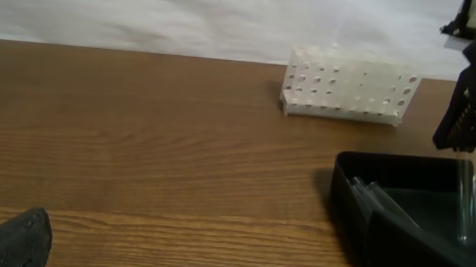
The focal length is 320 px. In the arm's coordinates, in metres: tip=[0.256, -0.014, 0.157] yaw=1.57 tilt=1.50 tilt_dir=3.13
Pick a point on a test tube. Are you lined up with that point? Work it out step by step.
Test tube: pixel (467, 190)
Spot straight below the gripper: below the picture
Error right in the picture ≈ 0.266 m
Error up in the picture ≈ 0.171 m
Picture right, in the arm's axes = (cos(yaw), sin(yaw)) = (cos(1.57), sin(1.57)) = (0.001, 1.000)
Picture up, in the arm's axes = (-sin(yaw), cos(yaw)) = (-1.000, 0.001)
Move = error right × picture right + error up × picture up = 0.266 × (0.001, 1.000) + 0.171 × (-1.000, 0.001) = (-0.171, 0.266) m
Goal = tip + move = (0.256, -0.014) + (-0.171, 0.266) = (0.085, 0.252) m
Length of the move = √((-0.171)² + 0.266²) = 0.316 m
Lined up (within 0.02 m)? 0.316 ≥ 0.02, so no
